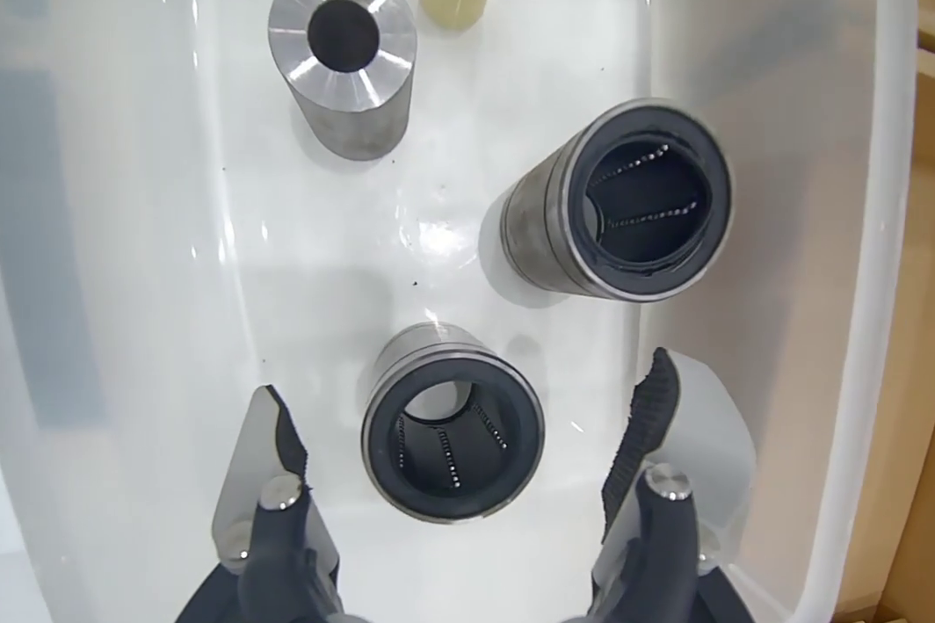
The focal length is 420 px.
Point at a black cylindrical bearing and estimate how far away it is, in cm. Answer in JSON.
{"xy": [627, 213], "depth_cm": 14.1}
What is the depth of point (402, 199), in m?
0.165
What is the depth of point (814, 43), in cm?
9.8
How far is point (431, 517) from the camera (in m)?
0.126
